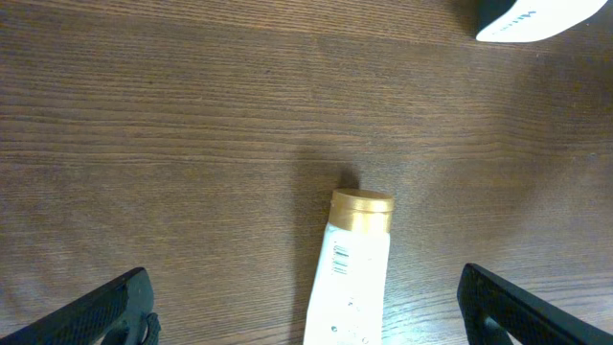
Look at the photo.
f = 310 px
How much should the hand move up or down, in its own frame, to line up with the white barcode scanner?
[a] down: 7.3 centimetres
[b] up: 7.3 centimetres
[b]
From the wrist camera view, how far is the tube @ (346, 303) from the fingertips?
[a] 15.9 centimetres
[b] 7.8 centimetres
[c] 3.8 centimetres
[d] 32.3 centimetres
[a]
What is the depth gap between the gripper fingertips and the white barcode scanner, along the approach direction only?
[a] 32.4 centimetres
[b] 21.6 centimetres
[c] 72.9 centimetres
[d] 48.6 centimetres
[b]
Relative to my fingertips, how far to the side is the white barcode scanner?
[a] right: 17.9 centimetres
[b] left: 17.9 centimetres
[a]
